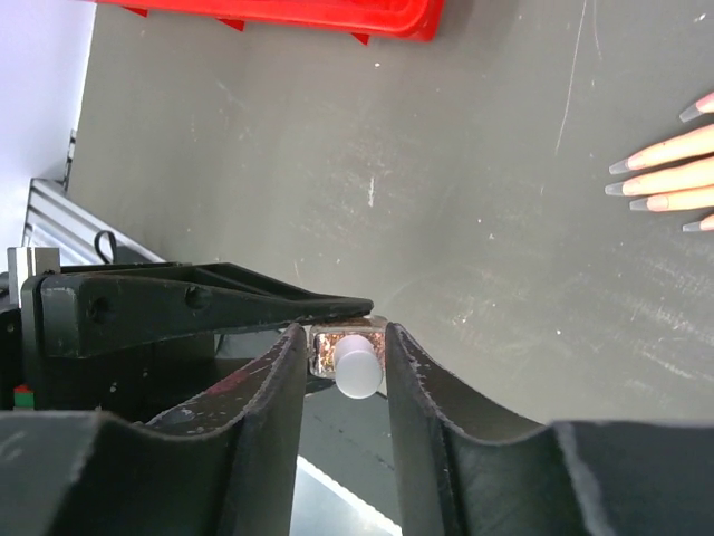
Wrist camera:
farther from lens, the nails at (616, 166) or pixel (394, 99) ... pixel (394, 99)
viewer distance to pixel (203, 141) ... 0.49 metres
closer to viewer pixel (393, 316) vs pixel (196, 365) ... pixel (196, 365)
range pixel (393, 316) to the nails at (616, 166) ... 0.22 metres
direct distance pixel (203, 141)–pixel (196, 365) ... 0.37 metres
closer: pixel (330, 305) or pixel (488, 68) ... pixel (330, 305)
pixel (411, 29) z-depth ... 0.30 metres
